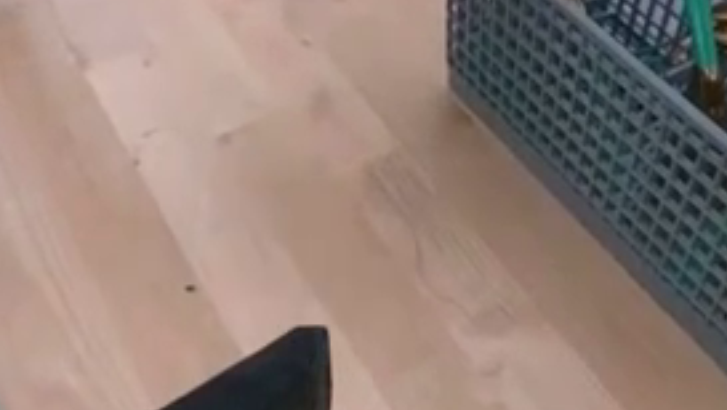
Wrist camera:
The scene depth at the spot at column 459, row 214 is forty-eight centimetres.
Measured from the camera, the spot at column 318, row 11 is sixty-one centimetres away.
From the look of it, the spot at column 251, row 70 is fifty-seven centimetres from the camera.
Comparing the spot at column 699, row 222 and the spot at column 544, row 254, the more distant object is the spot at column 544, row 254.
In this image, the depth of the spot at column 27, row 145 is roughly fifty-four centimetres.
